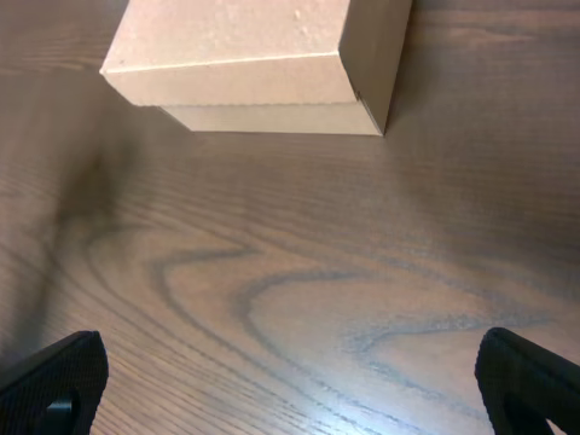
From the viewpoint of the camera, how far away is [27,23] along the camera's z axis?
2.085 ft

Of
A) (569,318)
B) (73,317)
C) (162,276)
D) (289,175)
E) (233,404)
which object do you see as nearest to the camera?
(569,318)

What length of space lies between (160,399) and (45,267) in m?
0.219

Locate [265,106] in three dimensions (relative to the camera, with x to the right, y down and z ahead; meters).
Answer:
(-0.018, -0.081, 0.288)

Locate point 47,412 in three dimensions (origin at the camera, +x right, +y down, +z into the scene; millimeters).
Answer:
(-49, 40, 79)

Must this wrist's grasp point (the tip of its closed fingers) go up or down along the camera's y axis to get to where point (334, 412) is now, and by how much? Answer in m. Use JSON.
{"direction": "down", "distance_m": 0.090}

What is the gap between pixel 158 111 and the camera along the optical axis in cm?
41.5

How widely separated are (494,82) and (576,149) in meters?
0.068

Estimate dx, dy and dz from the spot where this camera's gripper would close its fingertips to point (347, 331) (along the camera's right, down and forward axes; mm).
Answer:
(39, 41, 166)

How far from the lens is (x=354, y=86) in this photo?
0.745 ft

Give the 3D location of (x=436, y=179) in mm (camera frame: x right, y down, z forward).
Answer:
(99, -26, 263)

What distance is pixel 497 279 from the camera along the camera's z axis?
230 millimetres

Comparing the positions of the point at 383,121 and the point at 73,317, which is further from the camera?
the point at 73,317

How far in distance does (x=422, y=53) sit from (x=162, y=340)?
30.8 cm

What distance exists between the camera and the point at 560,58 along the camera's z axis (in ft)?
0.818

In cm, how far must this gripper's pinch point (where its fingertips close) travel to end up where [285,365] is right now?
19.1

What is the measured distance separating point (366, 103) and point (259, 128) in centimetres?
11.4

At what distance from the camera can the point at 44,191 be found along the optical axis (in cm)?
46.9

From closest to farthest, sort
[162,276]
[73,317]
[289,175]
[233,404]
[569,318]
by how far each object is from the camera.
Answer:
1. [569,318]
2. [233,404]
3. [289,175]
4. [162,276]
5. [73,317]

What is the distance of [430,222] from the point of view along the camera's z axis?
256 mm

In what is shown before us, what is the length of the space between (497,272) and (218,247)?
0.679ft

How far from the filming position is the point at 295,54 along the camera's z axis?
8.34 inches

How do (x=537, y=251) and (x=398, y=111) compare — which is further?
(x=398, y=111)

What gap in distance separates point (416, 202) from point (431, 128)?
5.5 cm

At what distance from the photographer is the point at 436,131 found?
272 millimetres

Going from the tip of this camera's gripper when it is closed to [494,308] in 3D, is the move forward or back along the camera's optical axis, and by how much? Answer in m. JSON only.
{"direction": "forward", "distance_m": 0.132}

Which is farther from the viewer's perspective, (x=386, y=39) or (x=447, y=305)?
(x=386, y=39)
